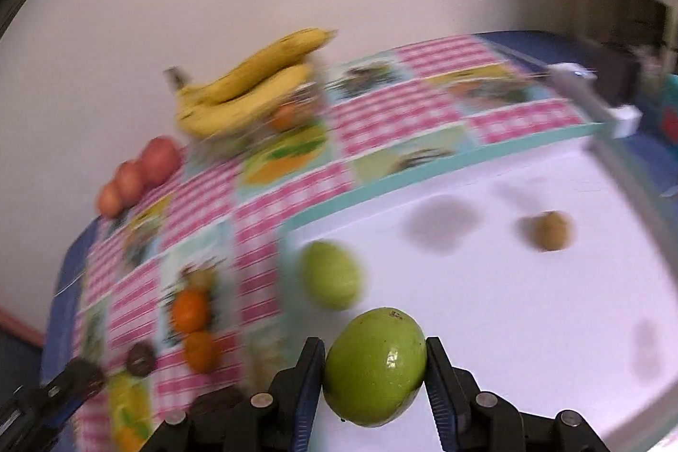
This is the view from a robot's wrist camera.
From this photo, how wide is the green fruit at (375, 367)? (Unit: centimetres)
3.8 cm
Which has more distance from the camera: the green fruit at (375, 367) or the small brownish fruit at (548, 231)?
the small brownish fruit
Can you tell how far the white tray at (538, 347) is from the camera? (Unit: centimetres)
15.6 cm
